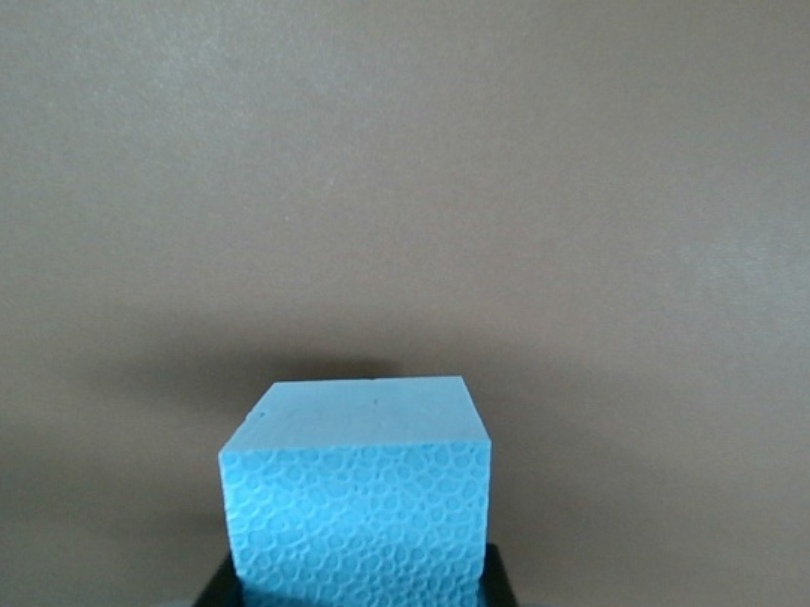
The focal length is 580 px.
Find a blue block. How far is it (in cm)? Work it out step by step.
Position in the image: (356, 480)
Edges: (229, 536), (485, 525)
Apparent span = sqrt((485 - 229)^2 + (536 - 525)^2) = 256 px
Physical span ≈ 5.7 cm
Depth = focal length * physical span / apparent span = 580 * 5.7 / 256 = 12.9 cm
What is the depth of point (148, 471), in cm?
20.1
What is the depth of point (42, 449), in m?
0.194
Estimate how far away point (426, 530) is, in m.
0.128
